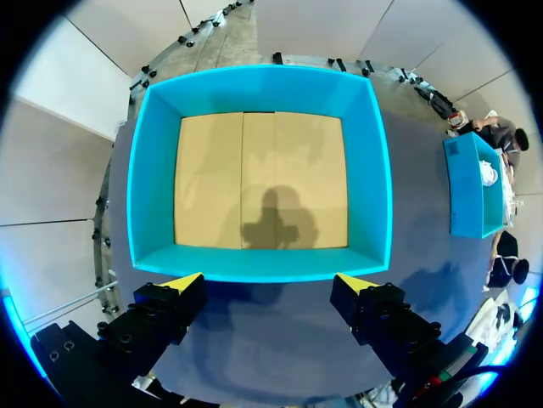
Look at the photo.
How far is pixel (197,113) from where the picture was taken (mm)? A rough figure will do. Tell me briefly.
Answer:
Pixel (197,113) has a depth from the camera of 327 mm.
What distance separates pixel (269,221) from the camera (mm)? A rough figure will do. Tell me briefly.
Answer:
From the lens, pixel (269,221) is about 338 mm away.
Distance of pixel (269,221) relative to pixel (284,132) (mm)? A rough figure will do. Tell me briefly.
Answer:
Measured in 3D, the distance from pixel (284,132) to pixel (269,221) is 180 mm.
How far away does pixel (243,348) sit from the point where this was shot (mm)? A rough figure will do. Tell me briefly.
Answer:
Measured from the camera, pixel (243,348) is 341 mm away.
Check whether the distance from the camera to pixel (273,85) is below 350 mm.
Answer:
Yes
Tell me how far into the scene pixel (284,132) sits, measured from the camera. [mm] A rough figure will do. Tell me briefly.
Answer:
Looking through the camera, pixel (284,132) is about 339 mm away.
